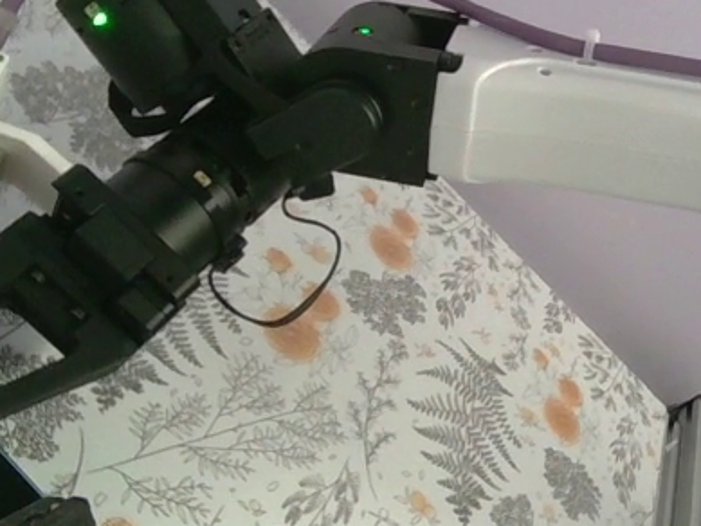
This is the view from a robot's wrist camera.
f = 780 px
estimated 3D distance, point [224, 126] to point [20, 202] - 144 mm
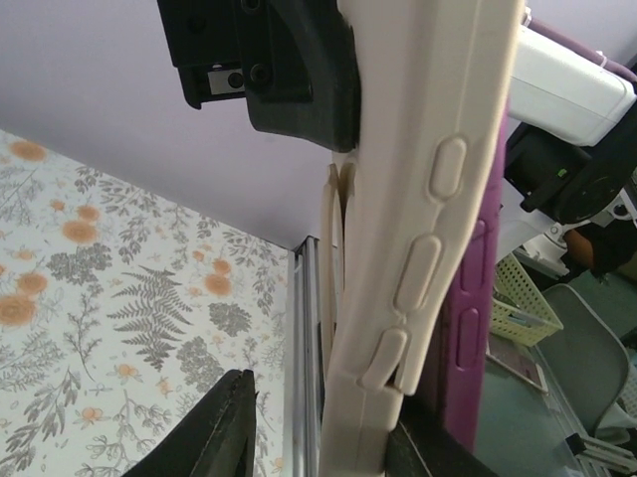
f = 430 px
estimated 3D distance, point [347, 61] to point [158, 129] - 687 mm
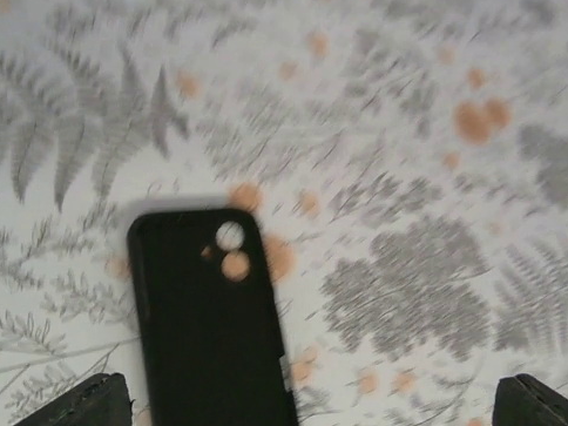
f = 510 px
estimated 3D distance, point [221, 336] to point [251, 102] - 154 mm
